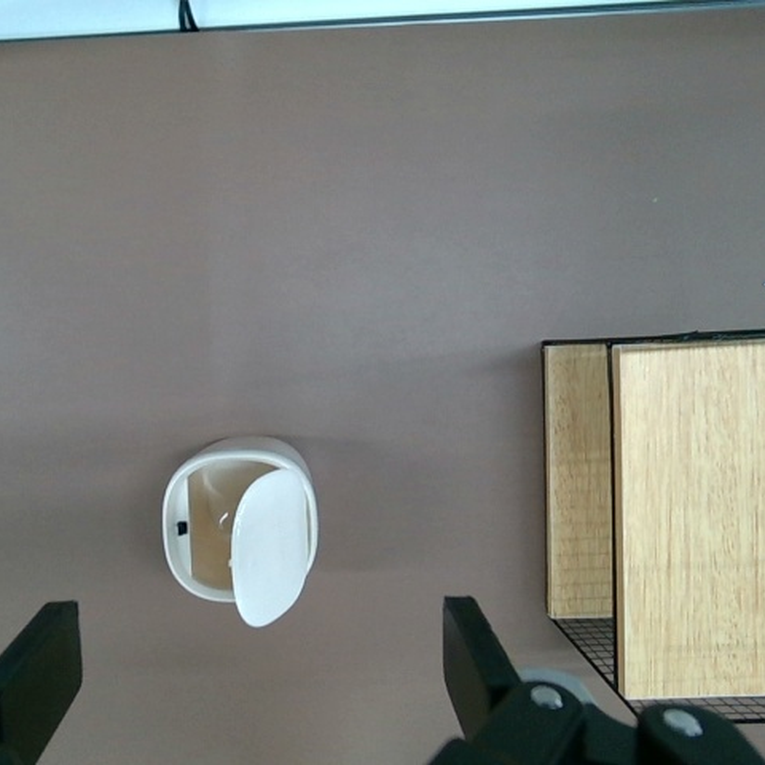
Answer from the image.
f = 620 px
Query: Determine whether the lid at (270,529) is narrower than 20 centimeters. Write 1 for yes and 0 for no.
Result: 1
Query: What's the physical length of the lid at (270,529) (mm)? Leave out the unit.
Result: 128
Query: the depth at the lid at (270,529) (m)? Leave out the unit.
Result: 0.523
